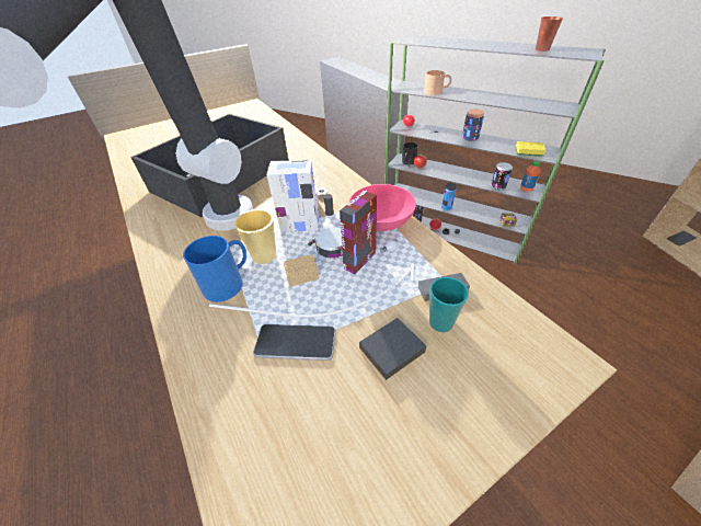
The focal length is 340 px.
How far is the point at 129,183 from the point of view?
1119 mm

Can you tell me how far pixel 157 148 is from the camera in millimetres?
1038

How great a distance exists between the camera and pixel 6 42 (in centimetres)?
46.4

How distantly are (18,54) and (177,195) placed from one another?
0.499 metres

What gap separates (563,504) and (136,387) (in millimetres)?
1633

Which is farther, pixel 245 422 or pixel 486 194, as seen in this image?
pixel 486 194

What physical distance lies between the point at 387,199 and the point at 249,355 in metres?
0.556

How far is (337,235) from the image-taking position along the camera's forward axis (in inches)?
32.74

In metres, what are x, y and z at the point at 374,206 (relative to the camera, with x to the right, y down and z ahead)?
(0.050, -0.120, 0.722)

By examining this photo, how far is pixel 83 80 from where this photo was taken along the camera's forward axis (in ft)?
4.196

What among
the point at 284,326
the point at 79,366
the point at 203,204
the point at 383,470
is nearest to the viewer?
the point at 383,470

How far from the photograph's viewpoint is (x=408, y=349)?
24.19 inches

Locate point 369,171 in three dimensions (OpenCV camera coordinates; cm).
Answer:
(12.6, -60.0, 221.9)

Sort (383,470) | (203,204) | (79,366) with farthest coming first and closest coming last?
(79,366)
(203,204)
(383,470)

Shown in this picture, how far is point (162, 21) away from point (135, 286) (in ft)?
5.194

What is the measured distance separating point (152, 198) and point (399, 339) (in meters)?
0.885

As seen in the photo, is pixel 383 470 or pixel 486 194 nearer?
pixel 383 470

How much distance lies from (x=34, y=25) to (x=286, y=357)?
63.2 centimetres

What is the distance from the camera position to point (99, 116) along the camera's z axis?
1366mm

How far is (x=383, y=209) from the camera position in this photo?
949mm

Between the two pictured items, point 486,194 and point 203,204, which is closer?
point 203,204

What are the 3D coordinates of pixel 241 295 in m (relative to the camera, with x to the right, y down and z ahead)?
(-0.242, 0.072, 0.751)

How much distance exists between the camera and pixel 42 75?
1.662ft
